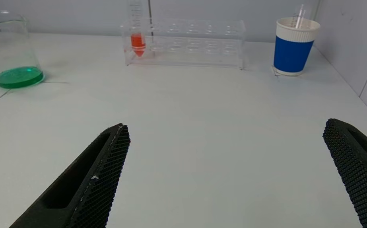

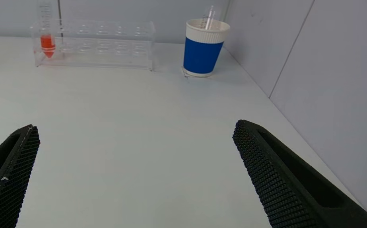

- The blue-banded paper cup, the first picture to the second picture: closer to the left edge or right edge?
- left edge
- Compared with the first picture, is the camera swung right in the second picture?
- yes
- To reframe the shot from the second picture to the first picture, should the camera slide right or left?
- left
